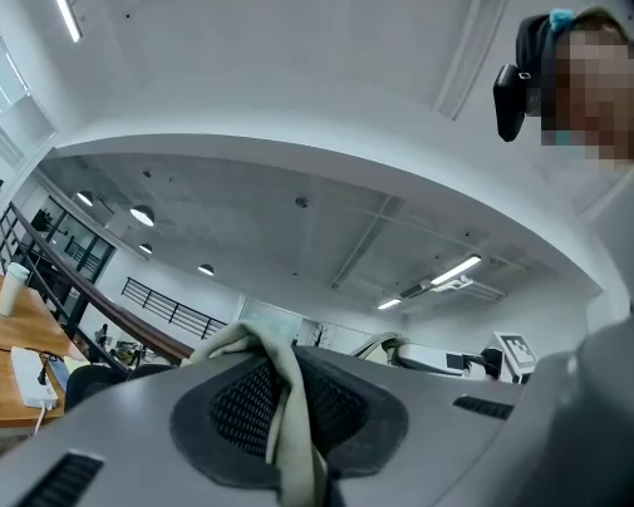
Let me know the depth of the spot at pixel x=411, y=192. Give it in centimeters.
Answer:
I'd estimate 109 centimeters.
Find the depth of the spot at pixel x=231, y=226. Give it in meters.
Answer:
The depth is 4.18 meters.
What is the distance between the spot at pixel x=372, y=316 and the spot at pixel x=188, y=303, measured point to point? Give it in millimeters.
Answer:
They're about 6117 millimeters apart.
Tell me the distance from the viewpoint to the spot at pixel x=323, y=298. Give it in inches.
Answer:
That's 236 inches.
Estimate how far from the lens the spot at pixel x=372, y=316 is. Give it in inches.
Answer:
Approximately 239 inches.
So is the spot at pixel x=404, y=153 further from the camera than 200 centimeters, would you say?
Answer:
No
